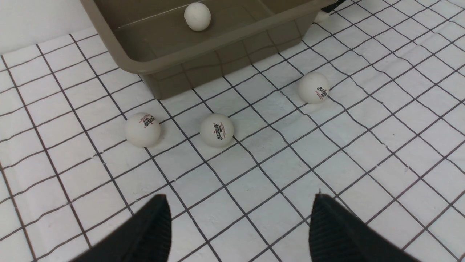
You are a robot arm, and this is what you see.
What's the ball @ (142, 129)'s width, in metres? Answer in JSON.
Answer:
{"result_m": 0.039}
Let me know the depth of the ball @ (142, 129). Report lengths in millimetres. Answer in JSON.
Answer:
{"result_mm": 365}
